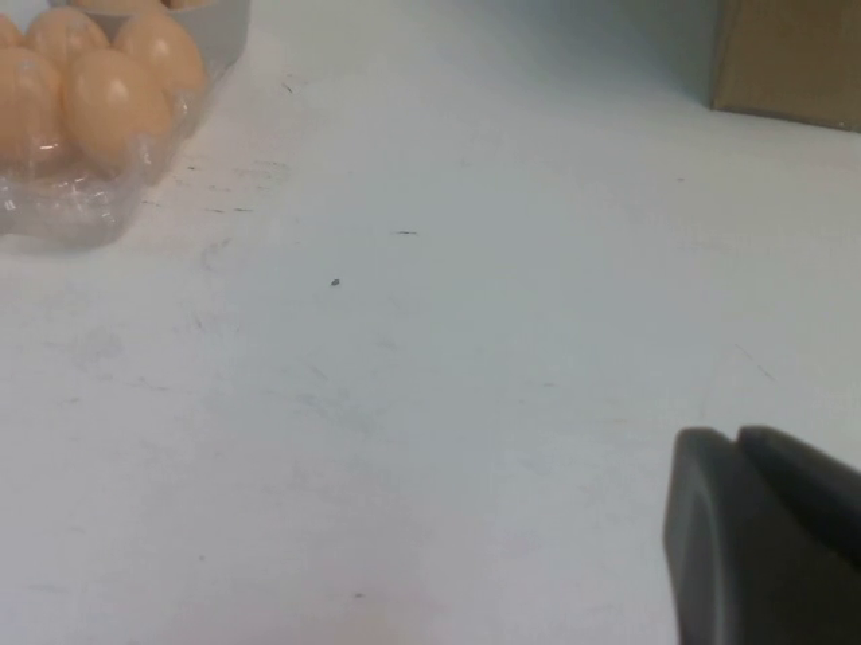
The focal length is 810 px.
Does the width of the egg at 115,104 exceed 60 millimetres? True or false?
false

